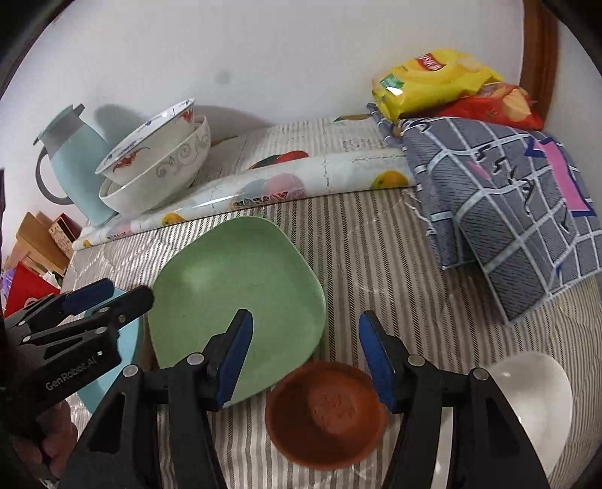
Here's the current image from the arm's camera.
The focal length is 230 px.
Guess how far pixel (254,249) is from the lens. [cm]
20.5
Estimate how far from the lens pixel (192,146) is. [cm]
23.3
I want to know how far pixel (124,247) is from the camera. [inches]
10.6
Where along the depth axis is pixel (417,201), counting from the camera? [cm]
21.0
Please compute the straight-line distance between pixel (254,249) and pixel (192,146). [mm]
158
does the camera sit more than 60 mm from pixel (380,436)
yes
